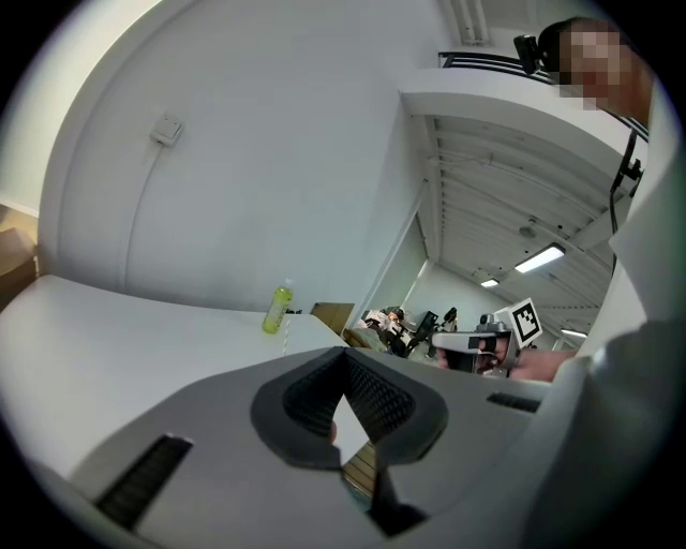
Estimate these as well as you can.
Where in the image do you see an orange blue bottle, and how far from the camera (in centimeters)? I can't tell, because I don't see any orange blue bottle.
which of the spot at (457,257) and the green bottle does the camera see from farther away The spot at (457,257).
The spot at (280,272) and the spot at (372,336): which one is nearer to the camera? The spot at (280,272).
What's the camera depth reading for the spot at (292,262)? 80.8 centimetres.
